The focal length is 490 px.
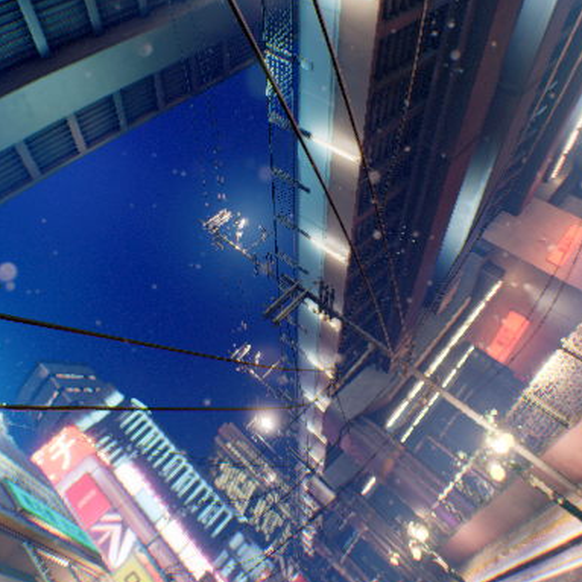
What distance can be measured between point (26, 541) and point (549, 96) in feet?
109

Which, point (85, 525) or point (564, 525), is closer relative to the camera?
point (564, 525)

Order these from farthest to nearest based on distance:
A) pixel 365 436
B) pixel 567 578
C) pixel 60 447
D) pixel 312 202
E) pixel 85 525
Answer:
pixel 60 447, pixel 85 525, pixel 365 436, pixel 312 202, pixel 567 578

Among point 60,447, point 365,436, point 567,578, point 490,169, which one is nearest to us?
point 567,578

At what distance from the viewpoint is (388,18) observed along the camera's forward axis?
39.4ft

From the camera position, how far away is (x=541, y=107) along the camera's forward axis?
2990 cm

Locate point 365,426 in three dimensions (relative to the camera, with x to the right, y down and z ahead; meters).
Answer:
(4.16, 7.40, 29.21)

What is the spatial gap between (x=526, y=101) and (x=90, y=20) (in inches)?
781

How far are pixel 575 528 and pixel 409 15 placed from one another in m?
12.9

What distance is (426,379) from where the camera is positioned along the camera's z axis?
14.7m

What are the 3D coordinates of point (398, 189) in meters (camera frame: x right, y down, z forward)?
(4.09, -4.00, 18.41)

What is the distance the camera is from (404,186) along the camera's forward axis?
61.2 ft

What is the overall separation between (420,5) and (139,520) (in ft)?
159

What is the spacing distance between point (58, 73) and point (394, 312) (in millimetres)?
19477

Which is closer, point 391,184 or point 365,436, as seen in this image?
point 391,184

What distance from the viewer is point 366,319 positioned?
83.7 ft

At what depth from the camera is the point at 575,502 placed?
13296mm

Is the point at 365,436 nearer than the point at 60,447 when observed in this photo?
Yes

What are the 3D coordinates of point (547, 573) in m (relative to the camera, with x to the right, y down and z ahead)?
(6.01, 6.50, 12.81)

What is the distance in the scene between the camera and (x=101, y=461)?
167 ft

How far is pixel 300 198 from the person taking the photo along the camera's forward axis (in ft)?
60.5

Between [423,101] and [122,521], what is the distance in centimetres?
4524

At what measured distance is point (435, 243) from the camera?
22.0 m
